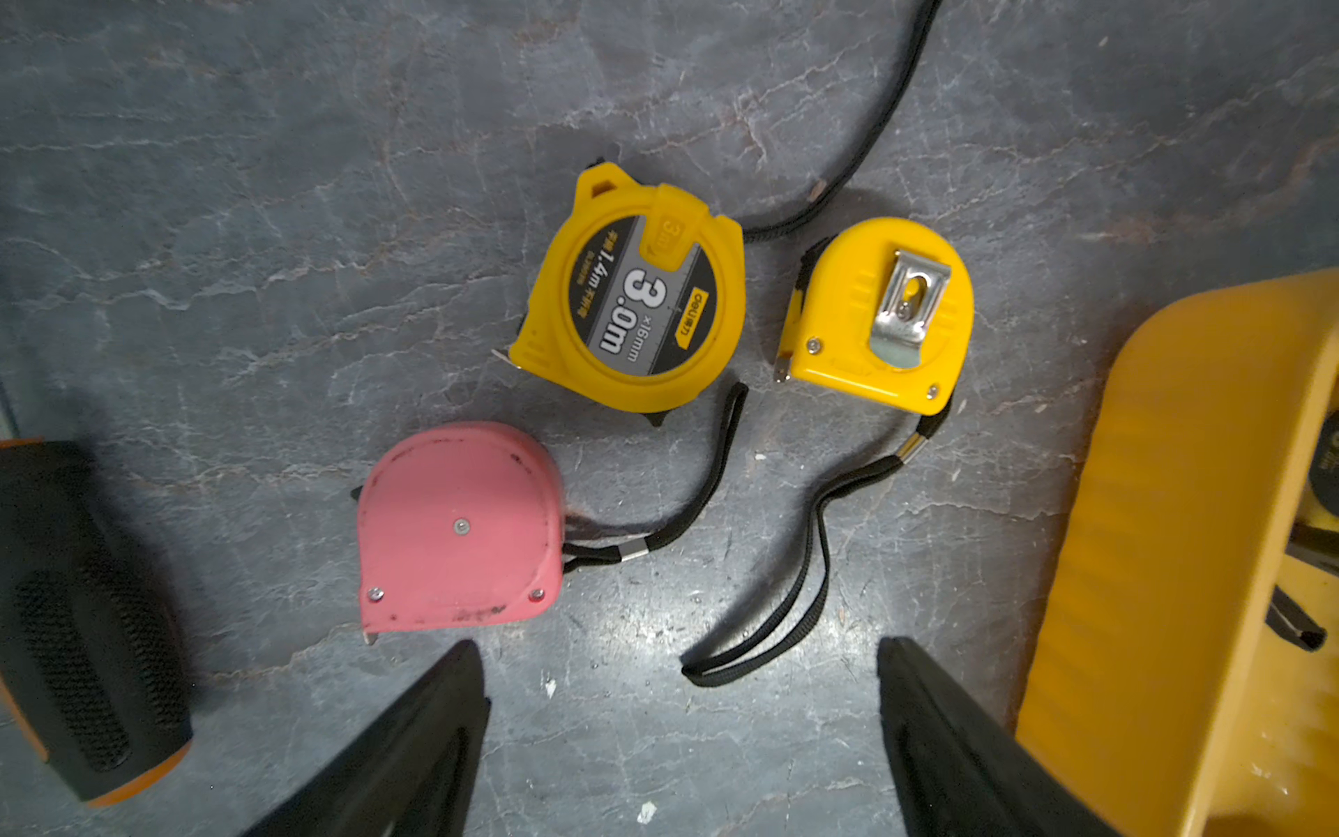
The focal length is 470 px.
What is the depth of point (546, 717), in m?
0.168
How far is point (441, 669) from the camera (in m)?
0.083
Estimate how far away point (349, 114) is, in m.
0.144
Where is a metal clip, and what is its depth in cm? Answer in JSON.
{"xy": [879, 318], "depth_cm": 14.4}
